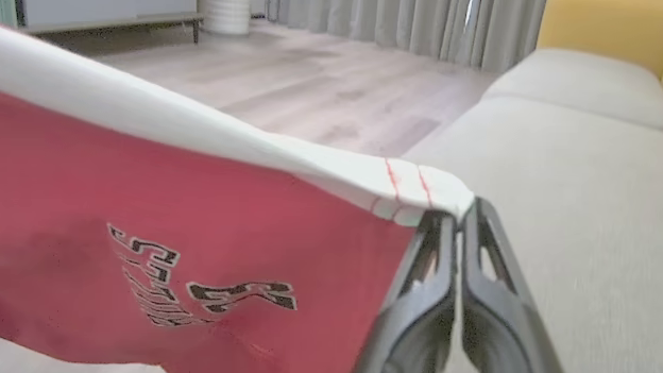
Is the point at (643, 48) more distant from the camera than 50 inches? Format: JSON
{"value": true}
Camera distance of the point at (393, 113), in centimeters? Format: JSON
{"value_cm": 220.9}
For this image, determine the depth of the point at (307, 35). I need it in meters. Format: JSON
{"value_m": 3.623}
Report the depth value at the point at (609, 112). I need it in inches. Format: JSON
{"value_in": 46.8}
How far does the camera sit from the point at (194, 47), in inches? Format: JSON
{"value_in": 114.3}
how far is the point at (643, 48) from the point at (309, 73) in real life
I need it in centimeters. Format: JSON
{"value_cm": 158.9}
